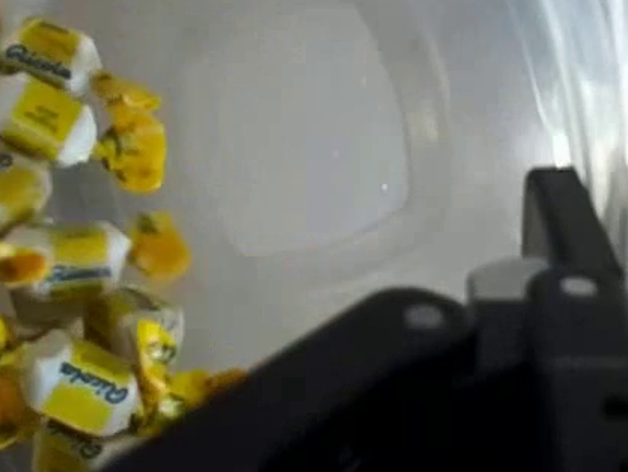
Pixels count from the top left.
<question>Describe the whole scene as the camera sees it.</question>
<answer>A pile of wrapped sweets in white and yellow wrappers with twisted ends sits along the left side. They rest on a pale, see-through surface with a rounded, squarish outline in it. Black gripper parts reach in from the lower right.</answer>
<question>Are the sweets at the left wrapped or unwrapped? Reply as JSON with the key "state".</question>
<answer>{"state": "wrapped"}</answer>
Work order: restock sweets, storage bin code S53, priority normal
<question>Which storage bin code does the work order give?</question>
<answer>Bin code S53</answer>
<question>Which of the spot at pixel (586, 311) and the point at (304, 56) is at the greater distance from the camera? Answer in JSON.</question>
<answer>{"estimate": "point at (304, 56)"}</answer>
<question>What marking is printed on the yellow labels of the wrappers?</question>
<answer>The brand name "Ricola" is printed in dark lettering on the yellow labels.</answer>
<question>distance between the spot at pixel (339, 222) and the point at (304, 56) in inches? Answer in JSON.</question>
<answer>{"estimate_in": 1.3}</answer>
